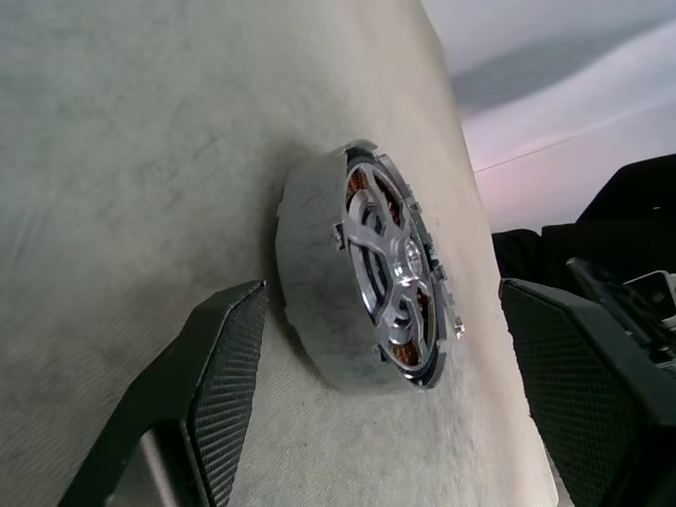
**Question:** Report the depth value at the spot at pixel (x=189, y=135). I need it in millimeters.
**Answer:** About 121 millimeters.

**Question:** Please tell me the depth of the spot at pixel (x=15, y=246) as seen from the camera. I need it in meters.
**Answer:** About 0.072 meters.

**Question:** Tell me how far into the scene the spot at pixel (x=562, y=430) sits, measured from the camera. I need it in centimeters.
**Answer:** About 7.6 centimeters.

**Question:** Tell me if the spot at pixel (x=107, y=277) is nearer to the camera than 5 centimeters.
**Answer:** No.

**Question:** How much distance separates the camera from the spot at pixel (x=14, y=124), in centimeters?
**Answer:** About 7.8 centimeters.

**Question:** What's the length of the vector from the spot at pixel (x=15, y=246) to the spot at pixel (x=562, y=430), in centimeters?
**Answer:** About 10.5 centimeters.

